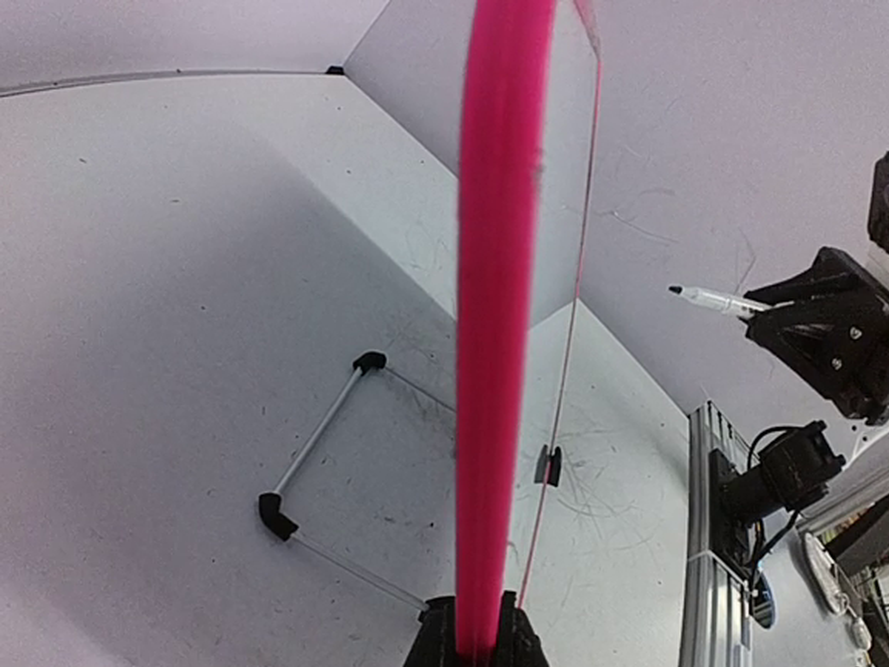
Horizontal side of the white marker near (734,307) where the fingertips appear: left
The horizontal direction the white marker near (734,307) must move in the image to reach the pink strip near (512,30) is left.
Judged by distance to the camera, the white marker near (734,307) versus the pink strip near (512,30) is farther.
